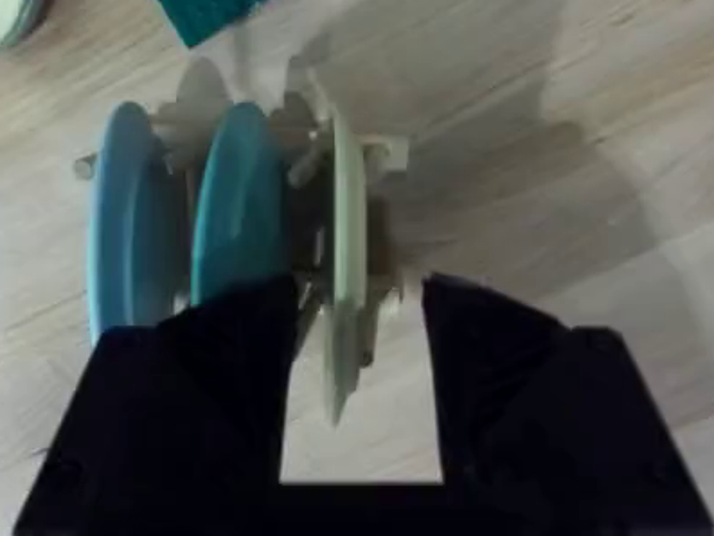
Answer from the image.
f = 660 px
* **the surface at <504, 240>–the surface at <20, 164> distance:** 23 centimetres
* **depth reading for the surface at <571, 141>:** 28 centimetres
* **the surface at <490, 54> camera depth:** 27 centimetres
